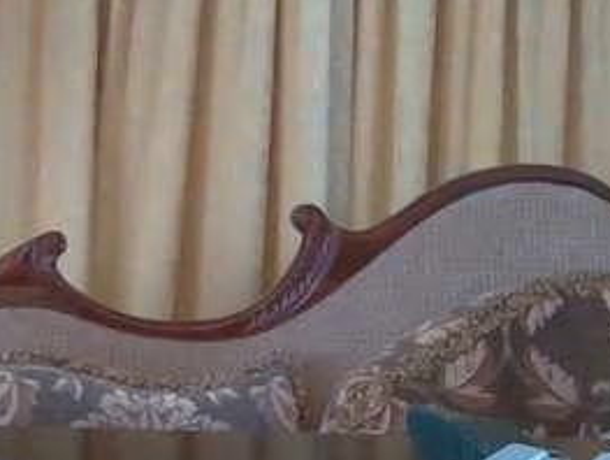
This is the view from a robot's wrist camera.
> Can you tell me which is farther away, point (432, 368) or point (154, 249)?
point (154, 249)
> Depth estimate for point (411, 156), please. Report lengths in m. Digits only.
2.63
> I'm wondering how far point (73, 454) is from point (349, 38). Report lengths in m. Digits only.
2.01
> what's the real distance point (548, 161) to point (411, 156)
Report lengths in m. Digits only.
0.36
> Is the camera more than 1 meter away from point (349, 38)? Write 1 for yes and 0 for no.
1
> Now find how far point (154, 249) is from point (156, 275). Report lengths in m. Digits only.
0.07
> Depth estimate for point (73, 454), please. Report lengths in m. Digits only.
0.70
